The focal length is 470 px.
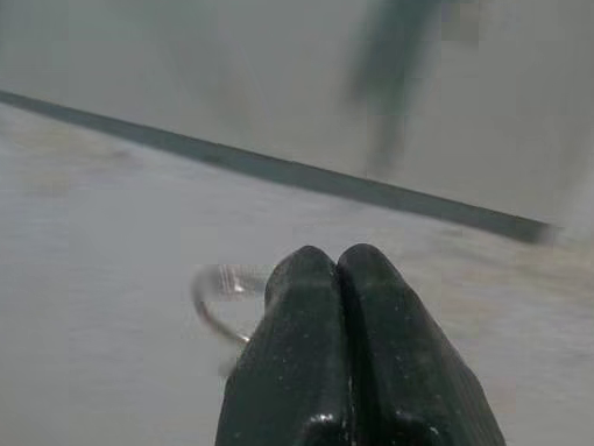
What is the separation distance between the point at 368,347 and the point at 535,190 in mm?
164

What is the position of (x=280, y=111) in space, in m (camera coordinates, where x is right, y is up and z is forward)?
(-0.008, 0.051, 0.221)

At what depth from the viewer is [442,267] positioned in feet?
0.735

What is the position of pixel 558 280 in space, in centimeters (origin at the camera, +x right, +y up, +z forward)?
(11.7, -2.6, 21.1)

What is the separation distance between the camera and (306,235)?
0.785ft

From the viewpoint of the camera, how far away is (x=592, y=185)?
194 millimetres

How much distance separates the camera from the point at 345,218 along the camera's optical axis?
23.0cm

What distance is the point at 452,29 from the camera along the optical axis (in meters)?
0.189

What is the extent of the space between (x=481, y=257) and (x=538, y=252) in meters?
0.024

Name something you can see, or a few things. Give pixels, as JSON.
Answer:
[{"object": "thin metal key ring", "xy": [224, 294]}]

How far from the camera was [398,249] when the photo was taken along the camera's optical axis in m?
0.227

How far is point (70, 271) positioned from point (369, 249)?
0.256 meters

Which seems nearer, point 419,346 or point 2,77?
point 419,346

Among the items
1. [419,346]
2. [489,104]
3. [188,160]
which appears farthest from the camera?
[188,160]

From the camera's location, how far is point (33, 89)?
26.0 cm

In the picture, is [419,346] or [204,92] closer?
[419,346]

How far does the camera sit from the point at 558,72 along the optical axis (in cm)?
18.4
